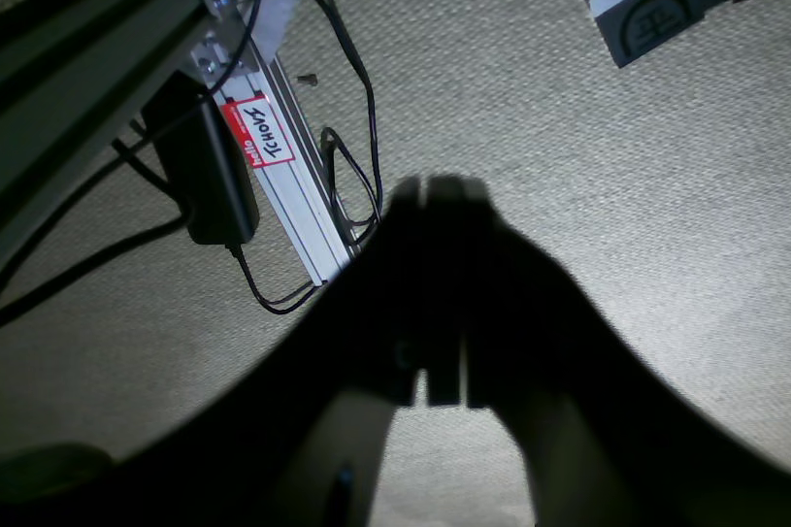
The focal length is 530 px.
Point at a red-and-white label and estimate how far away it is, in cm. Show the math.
Position in the image: (256, 128)
Endpoints: (242, 101), (275, 163)
Size in the image = sqrt((275 - 242)^2 + (163 - 101)^2) = 70 px
Physical size: about 7.1 cm
Depth = focal length * physical size / size in the image = 530 * 7.1 / 70 = 53.8 cm
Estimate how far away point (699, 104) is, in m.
0.64
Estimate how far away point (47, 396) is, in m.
1.00
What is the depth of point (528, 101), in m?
0.62
